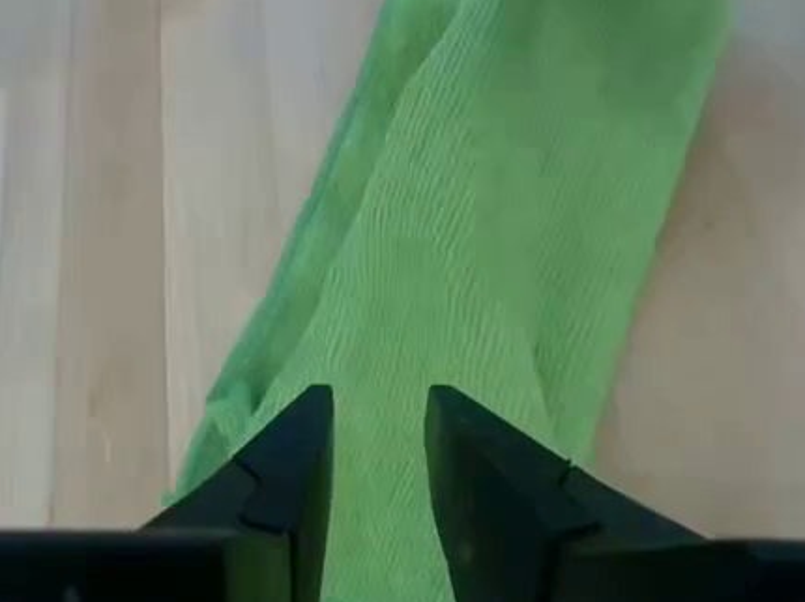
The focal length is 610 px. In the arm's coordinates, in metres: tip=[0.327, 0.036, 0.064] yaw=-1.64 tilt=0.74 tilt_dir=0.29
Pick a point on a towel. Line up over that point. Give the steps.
Towel: pixel (478, 324)
Where the gripper would land: (445, 454)
Gap right in the picture ≈ 0.013 m
Gap up in the picture ≈ 0.036 m
Picture right, in the arm's axes = (cos(yaw), sin(yaw)) = (cos(-1.64), sin(-1.64)) = (-0.069, -0.998)
Picture up, in the arm's axes = (-sin(yaw), cos(yaw)) = (0.998, -0.069)
Move = gap right · picture right + gap up · picture up = 0.013 · (-0.069, -0.998) + 0.036 · (0.998, -0.069) = (0.035, -0.015) m
Goal = tip + move = (0.327, 0.036) + (0.035, -0.015) = (0.362, 0.021) m
Length of the move = √(0.035² + (-0.015)²) = 0.038 m
Lined up before the move (within 0.02 m)? 0.038 ≥ 0.02, so no
